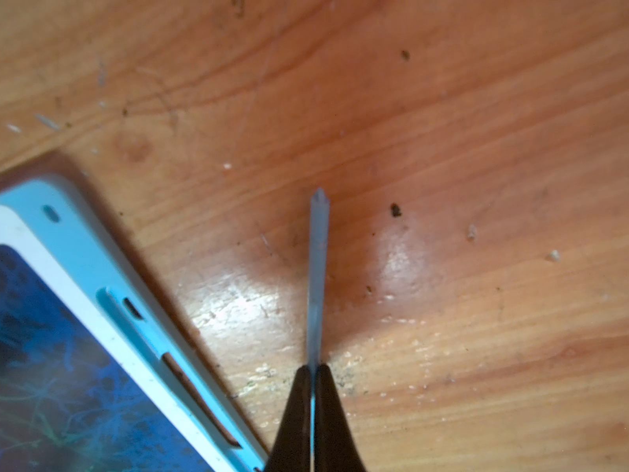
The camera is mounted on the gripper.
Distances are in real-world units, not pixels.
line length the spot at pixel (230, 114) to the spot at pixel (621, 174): 4.0 inches.
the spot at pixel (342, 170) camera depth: 2.7 inches.
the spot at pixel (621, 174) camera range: 2.7 inches.
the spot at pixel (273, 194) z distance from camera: 2.8 inches.
